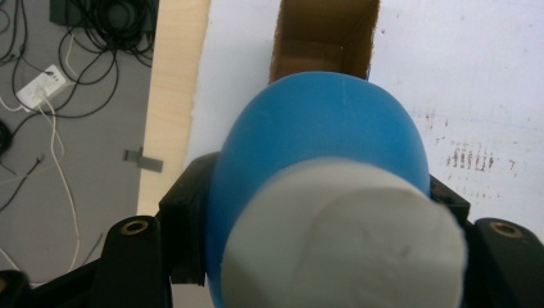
Question: How far away from the viewer does the point at 17,28 sit (cm)?
Answer: 112.3 cm.

Question: How far away from the viewer does the point at 78,117 sit (cm)?
Answer: 114.4 cm.

Question: How far away from the viewer does the point at 176,36 sit (cm)?
Answer: 45.8 cm.

Question: How far away from the viewer does the point at 191,53 sit (cm)?
Answer: 45.8 cm.

Question: How far away from the viewer does the point at 30,162 sit (cm)?
Answer: 117.4 cm.

Question: How far away from the viewer does the point at 463,64 sit (cm)?
Answer: 42.8 cm.

Question: Say the depth of the point at 140,105. Answer in cm.
Answer: 112.6 cm.

